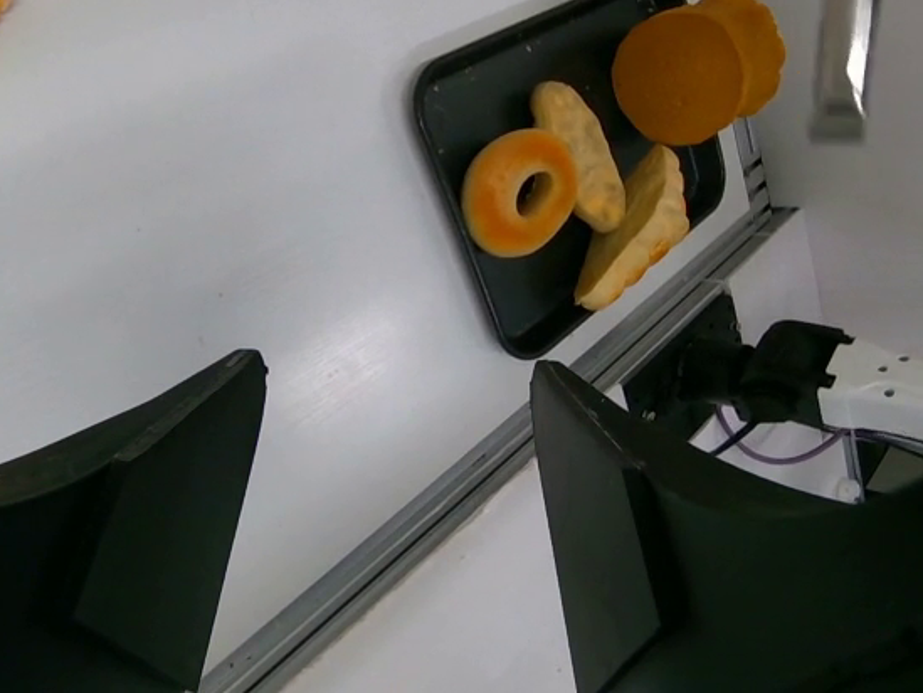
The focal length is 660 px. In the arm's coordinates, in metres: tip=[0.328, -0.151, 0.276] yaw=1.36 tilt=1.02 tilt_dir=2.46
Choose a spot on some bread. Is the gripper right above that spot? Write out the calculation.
Bread: at (619, 256)
Spot straight below the gripper: (128, 315)
Offset right in the image ≈ 0.360 m
Offset up in the image ≈ 0.040 m
Image right, in the arm's axes = (cos(yaw), sin(yaw)) = (cos(1.36), sin(1.36)) = (0.209, 0.978)
Image up, in the arm's axes = (-sin(yaw), cos(yaw)) = (-0.978, 0.209)
Move = offset right × image right + offset up × image up = 0.360 × (0.209, 0.978) + 0.040 × (-0.978, 0.209) = (0.036, 0.360) m
New position = tip + move = (0.328, -0.151) + (0.036, 0.360) = (0.364, 0.209) m
Distance to move = √(0.036² + 0.360²) = 0.362 m
Lined up (within 0.02 m)? 0.362 ≥ 0.02, so no
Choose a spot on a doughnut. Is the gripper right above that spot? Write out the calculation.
Doughnut: at (518, 192)
Spot straight below the gripper: (128, 315)
Offset right in the image ≈ 0.273 m
Offset up in the image ≈ 0.087 m
Image right, in the arm's axes = (cos(yaw), sin(yaw)) = (cos(1.36), sin(1.36)) = (0.209, 0.978)
Image up, in the arm's axes = (-sin(yaw), cos(yaw)) = (-0.978, 0.209)
Move = offset right × image right + offset up × image up = 0.273 × (0.209, 0.978) + 0.087 × (-0.978, 0.209) = (-0.028, 0.285) m
New position = tip + move = (0.328, -0.151) + (-0.028, 0.285) = (0.300, 0.134) m
Distance to move = √((-0.028)² + 0.285²) = 0.286 m
Lined up (within 0.02 m)? 0.286 ≥ 0.02, so no
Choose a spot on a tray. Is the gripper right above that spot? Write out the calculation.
Tray: at (471, 96)
Spot straight below the gripper: (128, 315)
Offset right in the image ≈ 0.242 m
Offset up in the image ≈ 0.159 m
Image right, in the arm's axes = (cos(yaw), sin(yaw)) = (cos(1.36), sin(1.36)) = (0.209, 0.978)
Image up, in the arm's axes = (-sin(yaw), cos(yaw)) = (-0.978, 0.209)
Move = offset right × image right + offset up × image up = 0.242 × (0.209, 0.978) + 0.159 × (-0.978, 0.209) = (-0.105, 0.270) m
New position = tip + move = (0.328, -0.151) + (-0.105, 0.270) = (0.223, 0.119) m
Distance to move = √((-0.105)² + 0.270²) = 0.290 m
Lined up (within 0.02 m)? 0.290 ≥ 0.02, so no
